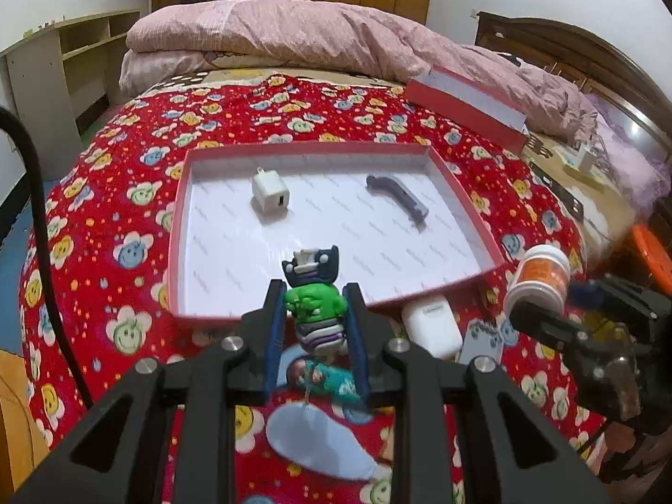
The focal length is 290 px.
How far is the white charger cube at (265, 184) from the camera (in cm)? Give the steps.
Real size ≈ 4.1 cm
Endpoints: (258, 171), (280, 210)
Apparent size = √((280 - 258)² + (210 - 171)²) = 45 px
Depth = focal length × real size / apparent size = 290 × 4.1 / 45 = 26.4 cm
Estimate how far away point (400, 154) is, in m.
0.324
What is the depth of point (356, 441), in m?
0.139
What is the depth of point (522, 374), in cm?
18.0
